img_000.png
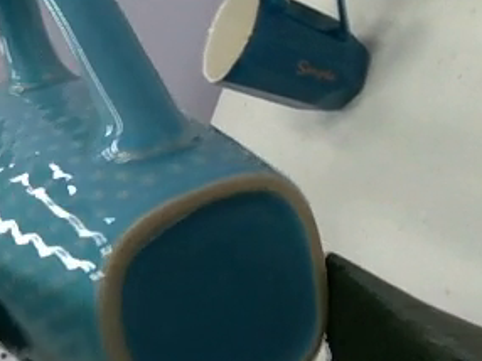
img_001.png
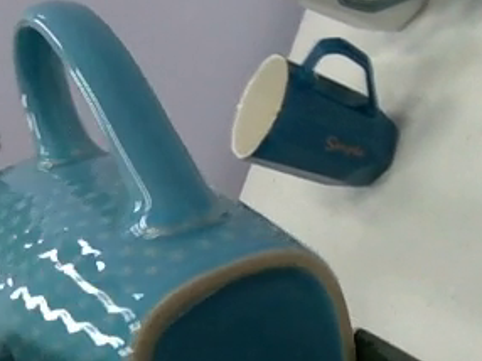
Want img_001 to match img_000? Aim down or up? down
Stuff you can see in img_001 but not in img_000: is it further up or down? up
